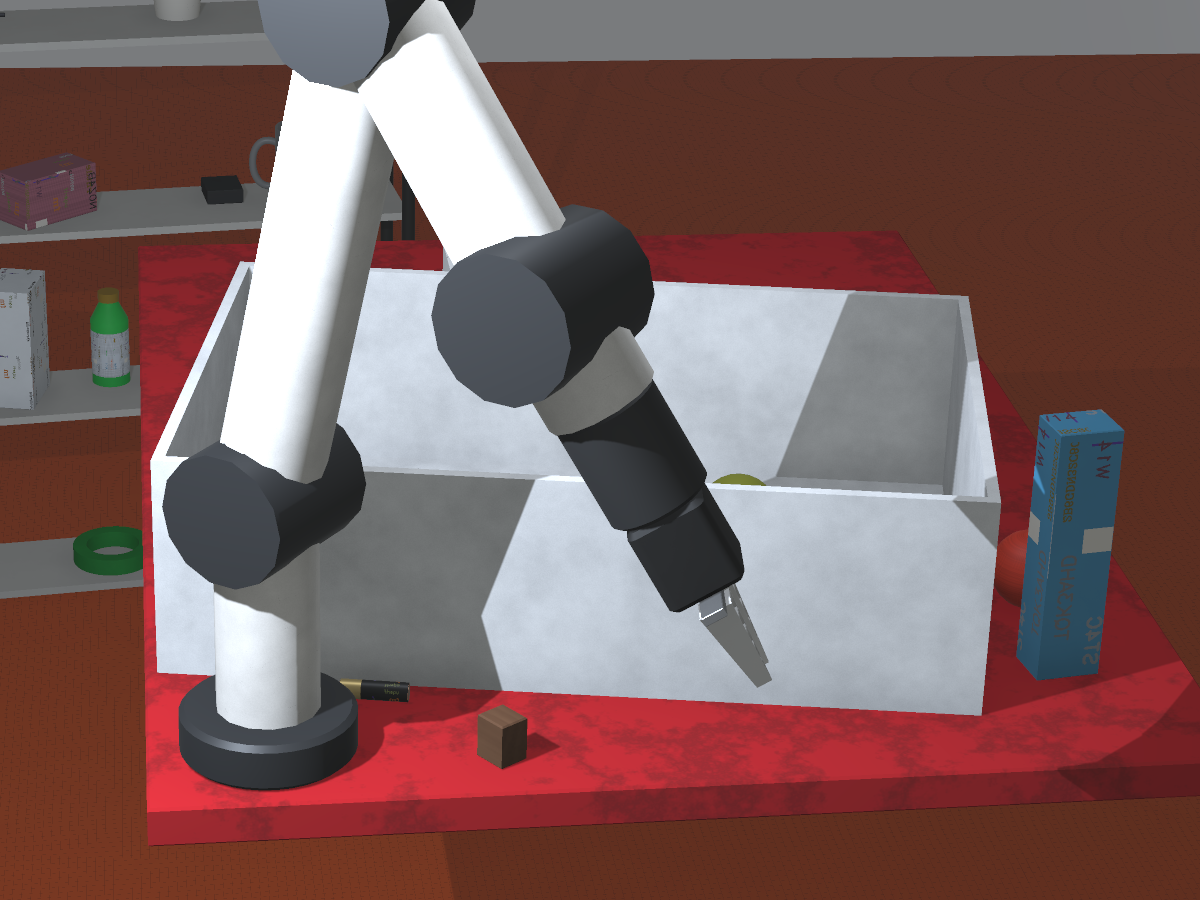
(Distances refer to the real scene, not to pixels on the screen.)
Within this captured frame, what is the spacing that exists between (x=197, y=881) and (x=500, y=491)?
1678mm

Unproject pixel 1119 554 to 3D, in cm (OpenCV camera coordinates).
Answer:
(78.3, 15.7, 462.1)

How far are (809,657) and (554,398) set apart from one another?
46.1cm

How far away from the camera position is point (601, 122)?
6.444m

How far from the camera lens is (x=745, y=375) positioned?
2.541 m

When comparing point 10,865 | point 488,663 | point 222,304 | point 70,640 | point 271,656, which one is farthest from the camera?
point 70,640

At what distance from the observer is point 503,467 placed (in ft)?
8.456

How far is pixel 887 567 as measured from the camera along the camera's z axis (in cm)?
217.2

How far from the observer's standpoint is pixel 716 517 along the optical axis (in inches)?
73.38

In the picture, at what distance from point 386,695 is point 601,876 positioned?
1.595 m

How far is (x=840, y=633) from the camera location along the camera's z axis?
2196mm

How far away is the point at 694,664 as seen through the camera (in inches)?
87.09

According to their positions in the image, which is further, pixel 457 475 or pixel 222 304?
pixel 222 304

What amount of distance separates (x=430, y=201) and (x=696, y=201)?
4.204 m

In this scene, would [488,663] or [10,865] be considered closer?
[488,663]

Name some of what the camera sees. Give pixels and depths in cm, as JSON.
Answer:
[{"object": "battery", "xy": [378, 689], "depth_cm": 220.2}, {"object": "block", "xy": [502, 736], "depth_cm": 211.4}]

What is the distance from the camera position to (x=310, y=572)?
6.781 feet

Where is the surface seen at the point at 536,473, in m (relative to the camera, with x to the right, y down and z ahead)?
(-0.053, 0.020, 2.569)
